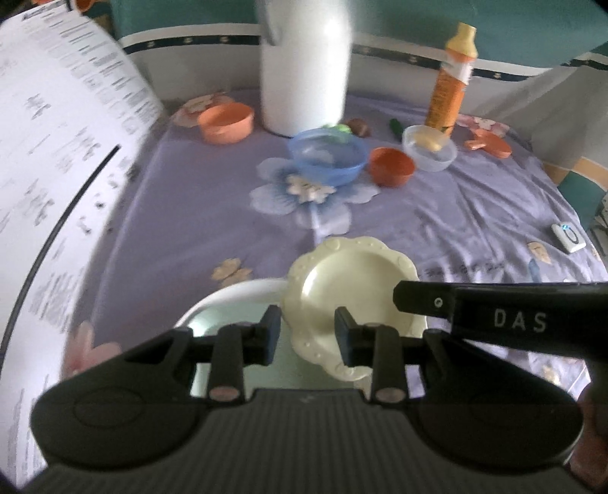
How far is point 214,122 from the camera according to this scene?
446mm

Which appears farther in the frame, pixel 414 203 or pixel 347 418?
pixel 414 203

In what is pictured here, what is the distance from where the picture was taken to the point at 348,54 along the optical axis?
14.75 inches

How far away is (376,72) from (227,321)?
0.511m

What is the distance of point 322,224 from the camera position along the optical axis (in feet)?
1.071

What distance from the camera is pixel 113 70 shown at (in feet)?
1.285

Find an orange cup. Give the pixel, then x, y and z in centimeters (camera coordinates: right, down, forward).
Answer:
(391,165), at (12.3, -11.1, 38.4)

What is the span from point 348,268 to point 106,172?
404 mm

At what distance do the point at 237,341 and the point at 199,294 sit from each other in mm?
195

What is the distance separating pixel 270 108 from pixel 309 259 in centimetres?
34.3

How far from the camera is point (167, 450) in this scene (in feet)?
0.126

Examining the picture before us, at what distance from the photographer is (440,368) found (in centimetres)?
6.9

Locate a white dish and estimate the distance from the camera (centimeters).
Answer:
[228,294], 24.6 centimeters

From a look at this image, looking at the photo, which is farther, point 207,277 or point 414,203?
point 414,203

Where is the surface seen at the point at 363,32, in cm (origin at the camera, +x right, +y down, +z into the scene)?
(10.6, -39.2, 40.9)

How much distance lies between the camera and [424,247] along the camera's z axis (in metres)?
0.313

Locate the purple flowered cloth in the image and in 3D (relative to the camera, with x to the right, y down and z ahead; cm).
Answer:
(475, 212), at (24.8, -4.3, 35.7)

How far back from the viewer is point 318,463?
0.129 feet

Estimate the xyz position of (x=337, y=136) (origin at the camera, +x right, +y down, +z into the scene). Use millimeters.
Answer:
(46, -154, 387)

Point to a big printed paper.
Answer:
(57, 152)

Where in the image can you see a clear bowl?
(429,152)

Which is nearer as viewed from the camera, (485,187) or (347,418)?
(347,418)

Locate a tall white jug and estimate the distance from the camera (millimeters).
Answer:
[304, 65], 354 millimeters
